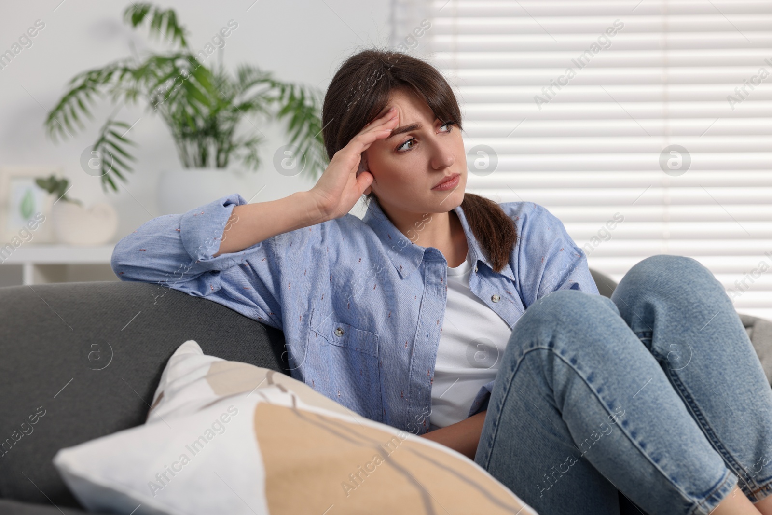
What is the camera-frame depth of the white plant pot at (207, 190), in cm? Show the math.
Edges: (157, 194), (246, 186)
Physical size across the line of sight ≈ 28.1 cm
Size in pixels = √((246 − 157)² + (194 − 186)²) = 89 px
Focal length ≈ 540 px
Distance = focal length × physical size / size in pixels = 540 × 28.1 / 89 = 170.5 cm
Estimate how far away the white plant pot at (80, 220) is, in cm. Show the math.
Edges: (51, 222), (117, 225)
Physical size across the line of sight ≈ 20.9 cm
Size in pixels = √((117 − 51)² + (225 − 222)²) = 66 px
Distance = focal length × physical size / size in pixels = 540 × 20.9 / 66 = 171.0 cm
